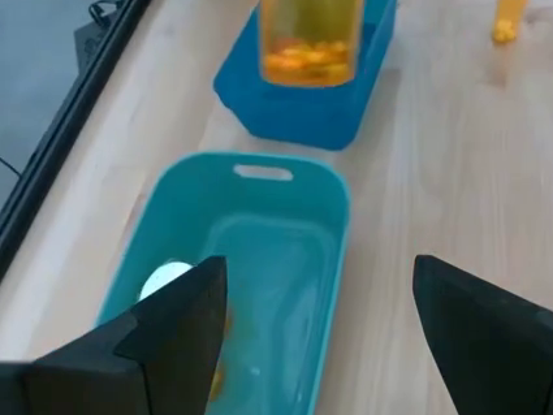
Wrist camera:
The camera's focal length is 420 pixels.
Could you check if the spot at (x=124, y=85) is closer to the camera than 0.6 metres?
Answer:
Yes
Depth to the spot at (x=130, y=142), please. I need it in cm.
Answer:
The depth is 45 centimetres.
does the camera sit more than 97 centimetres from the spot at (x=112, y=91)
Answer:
No
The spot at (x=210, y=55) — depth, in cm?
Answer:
It's roughly 49 centimetres from the lens.
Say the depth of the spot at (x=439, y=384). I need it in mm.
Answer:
It's roughly 275 millimetres from the lens.
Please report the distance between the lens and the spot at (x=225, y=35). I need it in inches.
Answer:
It's 20 inches away.
